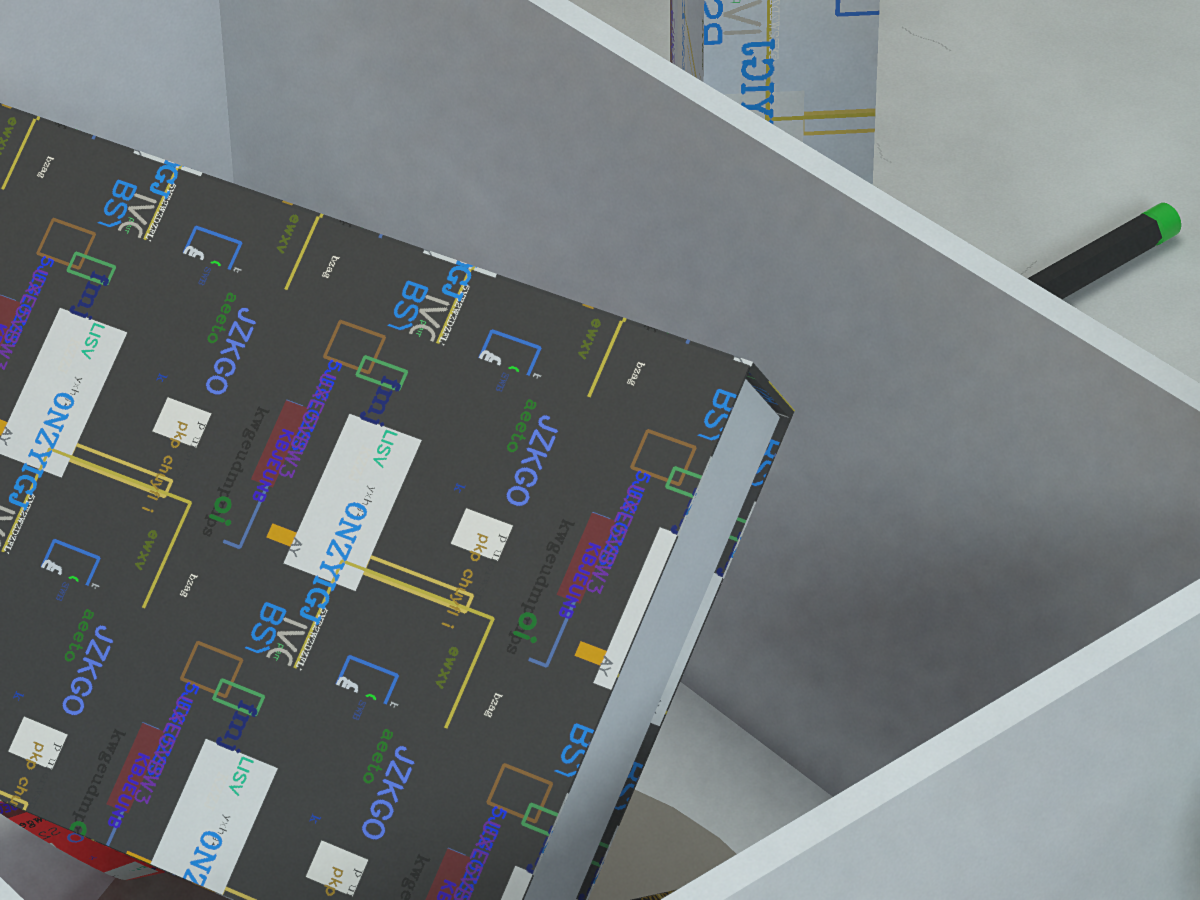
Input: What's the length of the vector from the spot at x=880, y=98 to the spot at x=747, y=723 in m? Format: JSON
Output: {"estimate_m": 0.293}
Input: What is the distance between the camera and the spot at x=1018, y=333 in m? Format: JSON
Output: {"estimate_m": 0.777}
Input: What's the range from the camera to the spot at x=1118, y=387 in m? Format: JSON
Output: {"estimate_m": 0.759}
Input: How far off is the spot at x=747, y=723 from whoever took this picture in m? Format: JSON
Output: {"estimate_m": 0.920}
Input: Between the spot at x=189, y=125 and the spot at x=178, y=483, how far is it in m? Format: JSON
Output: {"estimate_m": 0.255}
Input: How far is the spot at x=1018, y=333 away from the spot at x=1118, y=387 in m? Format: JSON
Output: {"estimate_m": 0.028}
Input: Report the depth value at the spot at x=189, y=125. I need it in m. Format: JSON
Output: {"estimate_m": 0.994}
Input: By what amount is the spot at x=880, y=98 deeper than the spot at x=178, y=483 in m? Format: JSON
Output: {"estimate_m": 0.397}
